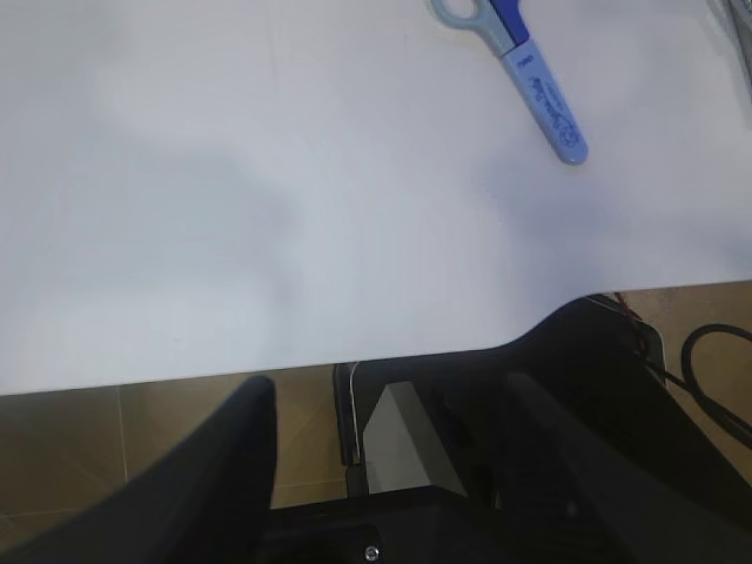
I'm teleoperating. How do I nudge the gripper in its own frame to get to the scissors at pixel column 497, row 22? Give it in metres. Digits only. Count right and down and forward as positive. +0.058, -0.081, +0.220
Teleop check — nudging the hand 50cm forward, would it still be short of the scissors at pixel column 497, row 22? no
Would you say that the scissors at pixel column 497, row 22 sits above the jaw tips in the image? yes
